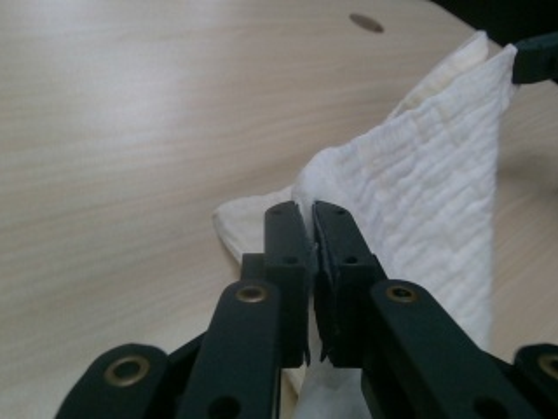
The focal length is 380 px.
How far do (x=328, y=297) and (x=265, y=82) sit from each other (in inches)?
10.42

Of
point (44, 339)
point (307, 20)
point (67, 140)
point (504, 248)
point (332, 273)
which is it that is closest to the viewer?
point (332, 273)

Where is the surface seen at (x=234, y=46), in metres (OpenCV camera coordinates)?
(-0.040, -0.147, 0.340)

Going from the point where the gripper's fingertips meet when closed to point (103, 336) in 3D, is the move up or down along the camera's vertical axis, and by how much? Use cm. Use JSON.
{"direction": "down", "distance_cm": 4.4}

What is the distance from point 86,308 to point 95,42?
8.48 inches

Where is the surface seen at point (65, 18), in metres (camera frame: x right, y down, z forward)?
(-0.167, -0.149, 0.289)

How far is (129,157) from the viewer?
21.7cm

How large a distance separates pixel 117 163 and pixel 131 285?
78 mm

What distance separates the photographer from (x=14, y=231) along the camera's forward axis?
168mm

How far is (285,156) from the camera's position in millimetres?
260

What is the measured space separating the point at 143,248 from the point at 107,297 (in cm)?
2.9

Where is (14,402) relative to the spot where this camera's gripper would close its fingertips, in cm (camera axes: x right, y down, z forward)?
(-9.9, 6.0, 1.5)

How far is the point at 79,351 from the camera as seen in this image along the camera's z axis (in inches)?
5.72

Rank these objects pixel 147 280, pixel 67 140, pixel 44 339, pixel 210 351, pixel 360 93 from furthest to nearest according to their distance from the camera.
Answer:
pixel 360 93 > pixel 67 140 > pixel 147 280 > pixel 44 339 > pixel 210 351

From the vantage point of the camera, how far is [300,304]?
0.077 m

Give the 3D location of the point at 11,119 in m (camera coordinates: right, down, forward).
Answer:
(-0.151, -0.051, 0.208)

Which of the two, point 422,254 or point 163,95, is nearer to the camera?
point 422,254

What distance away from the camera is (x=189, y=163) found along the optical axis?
0.228m

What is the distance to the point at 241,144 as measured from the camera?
0.254 metres

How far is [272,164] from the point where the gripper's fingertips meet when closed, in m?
0.141

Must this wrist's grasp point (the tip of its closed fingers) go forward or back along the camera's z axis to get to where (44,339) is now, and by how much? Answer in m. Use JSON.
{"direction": "forward", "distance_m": 0.030}

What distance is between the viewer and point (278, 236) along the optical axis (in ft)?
0.289

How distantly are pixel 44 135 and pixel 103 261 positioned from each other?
3.57 inches

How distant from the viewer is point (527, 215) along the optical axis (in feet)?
0.992

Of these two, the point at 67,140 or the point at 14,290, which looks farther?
the point at 67,140

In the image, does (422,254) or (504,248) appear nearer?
(422,254)

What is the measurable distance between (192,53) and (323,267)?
0.278 meters
